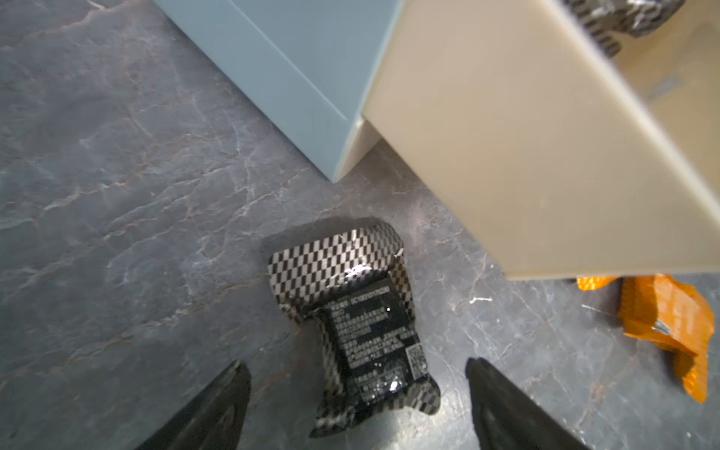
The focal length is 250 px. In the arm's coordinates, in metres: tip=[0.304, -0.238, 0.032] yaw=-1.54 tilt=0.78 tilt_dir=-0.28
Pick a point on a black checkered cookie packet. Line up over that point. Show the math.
Black checkered cookie packet: pixel (321, 269)
Where the gripper would land: (352, 365)
Offset right in the image ≈ -0.013 m
Offset up in the image ≈ 0.036 m
Image right, in the arm's axes = (cos(yaw), sin(yaw)) = (cos(-1.54), sin(-1.54)) = (0.031, -1.000)
Image up, in the arm's axes = (-sin(yaw), cos(yaw)) = (1.000, 0.031)
Move = offset right × image right + offset up × image up = -0.013 × (0.031, -1.000) + 0.036 × (1.000, 0.031) = (0.036, 0.014) m
Target = tip + move = (0.304, -0.238) + (0.036, 0.014) = (0.340, -0.224) m
Distance to move = √(0.036² + 0.014²) = 0.039 m
Lined up to begin with (within 0.02 m)? 0.039 ≥ 0.02, so no
